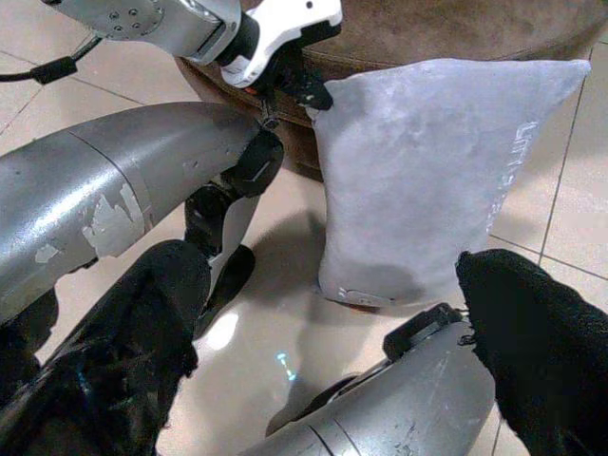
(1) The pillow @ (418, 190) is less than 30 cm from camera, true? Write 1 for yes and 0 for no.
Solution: 0
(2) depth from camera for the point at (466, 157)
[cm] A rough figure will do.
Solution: 39 cm
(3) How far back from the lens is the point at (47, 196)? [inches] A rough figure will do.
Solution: 10 in
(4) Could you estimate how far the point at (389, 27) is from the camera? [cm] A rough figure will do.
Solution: 41 cm
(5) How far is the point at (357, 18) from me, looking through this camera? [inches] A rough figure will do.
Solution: 16 in
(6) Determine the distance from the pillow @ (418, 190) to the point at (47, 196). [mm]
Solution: 338 mm
